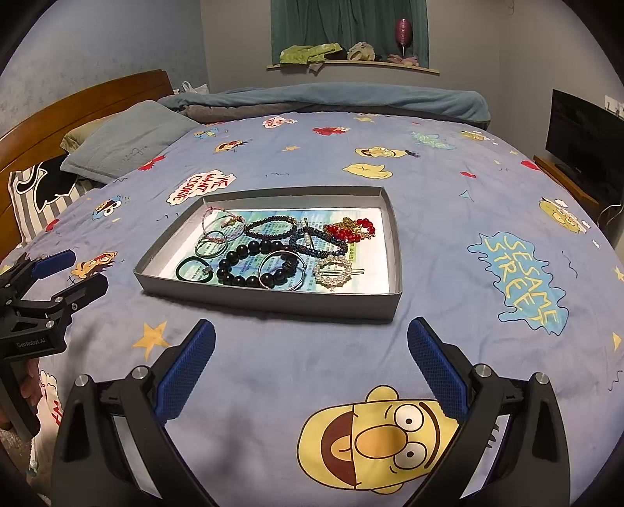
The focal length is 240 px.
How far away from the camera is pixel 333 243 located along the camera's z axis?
285 mm

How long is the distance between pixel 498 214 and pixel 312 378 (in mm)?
374

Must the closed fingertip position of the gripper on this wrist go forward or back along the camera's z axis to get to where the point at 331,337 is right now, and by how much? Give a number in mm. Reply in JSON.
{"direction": "forward", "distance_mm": 62}

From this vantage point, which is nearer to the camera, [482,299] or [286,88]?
[482,299]

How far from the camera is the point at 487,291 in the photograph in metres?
0.20

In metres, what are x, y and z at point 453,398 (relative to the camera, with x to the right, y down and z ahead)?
(0.050, 0.049, 0.061)

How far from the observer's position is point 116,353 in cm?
19.1

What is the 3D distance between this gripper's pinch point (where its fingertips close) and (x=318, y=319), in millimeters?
78

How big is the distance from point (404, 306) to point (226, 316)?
0.553 feet

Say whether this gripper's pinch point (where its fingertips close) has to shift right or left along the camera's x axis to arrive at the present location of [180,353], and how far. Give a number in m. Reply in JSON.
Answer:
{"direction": "left", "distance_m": 0.051}

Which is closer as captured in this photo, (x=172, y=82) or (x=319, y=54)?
(x=172, y=82)

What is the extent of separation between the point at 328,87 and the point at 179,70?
4.978ft

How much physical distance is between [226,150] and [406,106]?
849mm

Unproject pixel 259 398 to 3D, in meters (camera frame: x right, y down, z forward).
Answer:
(-0.038, 0.111, 0.160)

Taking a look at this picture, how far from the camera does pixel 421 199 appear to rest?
347mm

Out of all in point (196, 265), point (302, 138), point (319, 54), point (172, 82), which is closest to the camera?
point (196, 265)

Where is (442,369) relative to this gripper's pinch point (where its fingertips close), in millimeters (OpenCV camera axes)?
(49, 6, -57)

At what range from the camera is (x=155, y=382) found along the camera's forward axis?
6.1 centimetres

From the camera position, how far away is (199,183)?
0.49 metres

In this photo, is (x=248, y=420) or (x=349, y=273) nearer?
(x=248, y=420)

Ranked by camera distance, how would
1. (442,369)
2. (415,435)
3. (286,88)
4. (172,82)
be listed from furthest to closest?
(172,82) → (286,88) → (415,435) → (442,369)

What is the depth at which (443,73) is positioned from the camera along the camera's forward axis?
147.7 cm

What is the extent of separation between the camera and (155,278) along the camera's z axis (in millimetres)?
223

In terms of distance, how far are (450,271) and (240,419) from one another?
9.77 inches

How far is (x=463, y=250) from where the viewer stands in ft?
0.82

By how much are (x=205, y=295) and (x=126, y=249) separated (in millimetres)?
263

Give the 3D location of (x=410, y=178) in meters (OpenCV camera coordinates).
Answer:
(0.192, -0.146, 0.409)
